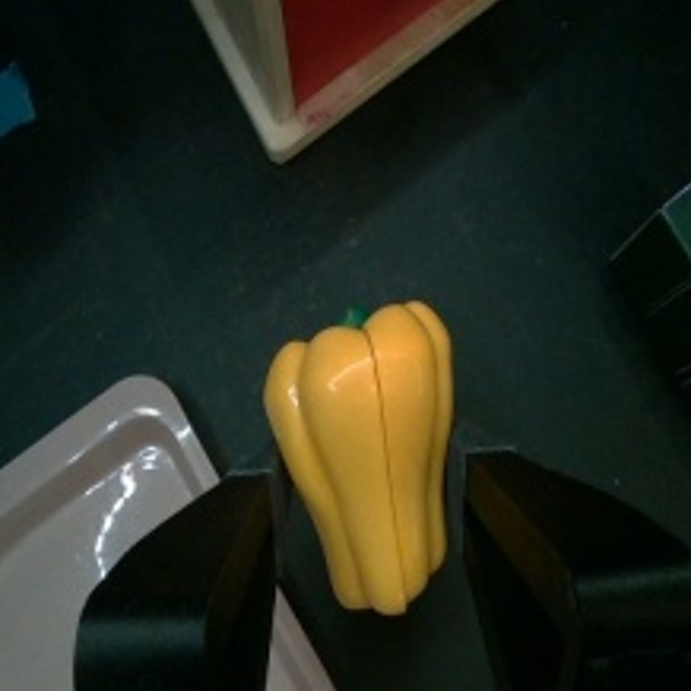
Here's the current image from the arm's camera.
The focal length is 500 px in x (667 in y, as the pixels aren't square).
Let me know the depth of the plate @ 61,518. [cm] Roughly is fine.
Close to 19cm.
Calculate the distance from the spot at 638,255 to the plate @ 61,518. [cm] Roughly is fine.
That's roughly 23cm.
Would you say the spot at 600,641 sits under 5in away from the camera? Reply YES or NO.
YES
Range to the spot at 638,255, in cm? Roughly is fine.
19cm.
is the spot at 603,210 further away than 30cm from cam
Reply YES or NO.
NO
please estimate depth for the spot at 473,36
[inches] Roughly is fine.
Somewhere near 9in.
